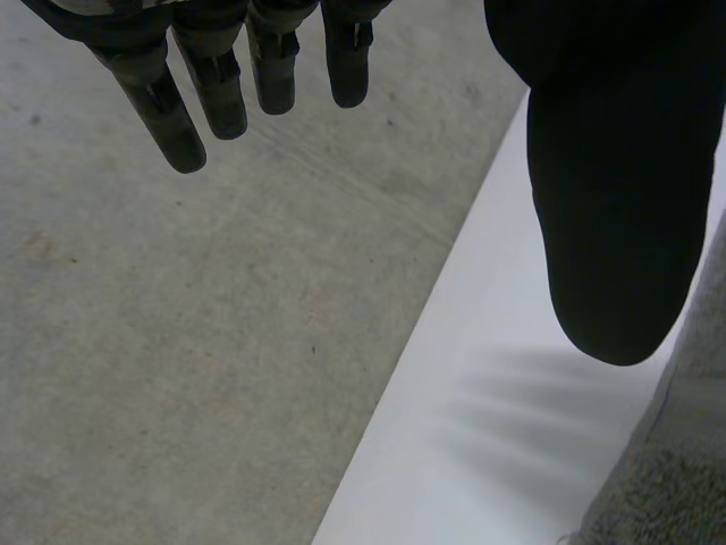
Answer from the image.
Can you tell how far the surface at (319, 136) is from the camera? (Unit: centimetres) 56.4 centimetres.
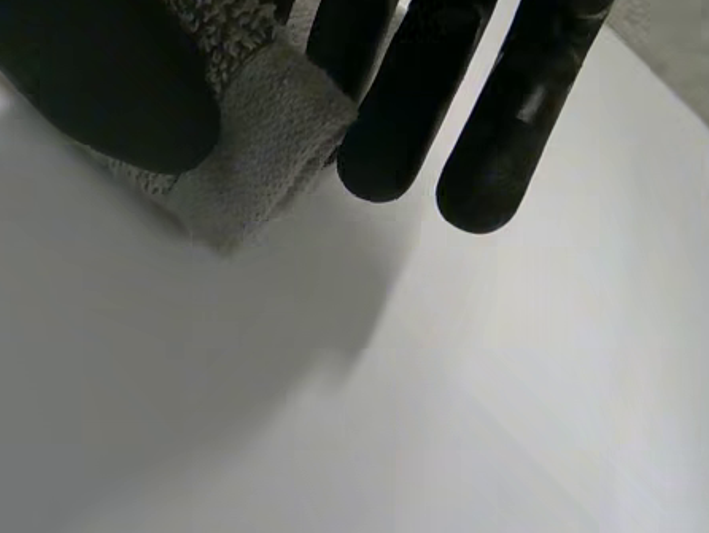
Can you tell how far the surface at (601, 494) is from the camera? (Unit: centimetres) 19.5 centimetres.
